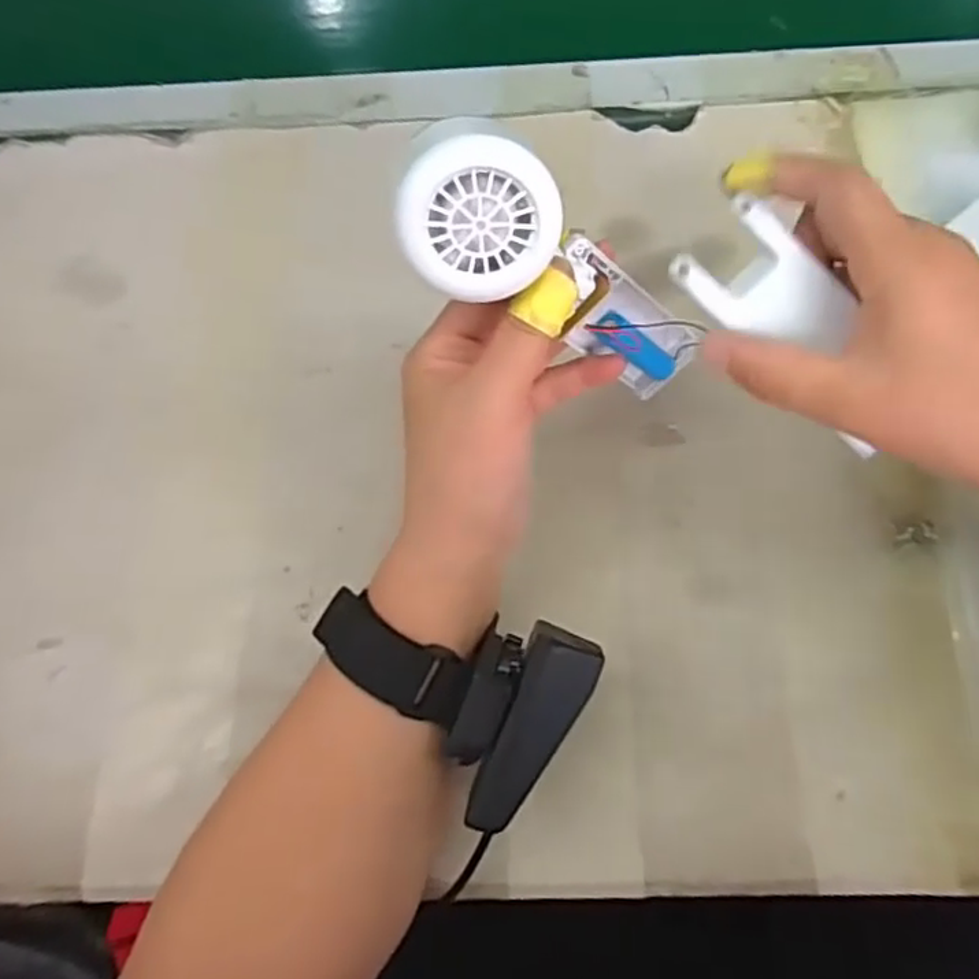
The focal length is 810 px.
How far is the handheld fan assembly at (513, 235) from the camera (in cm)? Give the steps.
Edges: (416, 155), (655, 394)
True span: about 13.5 cm
Span in the image = sqrt((655 - 416)^2 + (394 - 155)^2) = 338 px
Depth = focal length * true span / span in the image = 810 * 13.5 / 338 = 32.4 cm
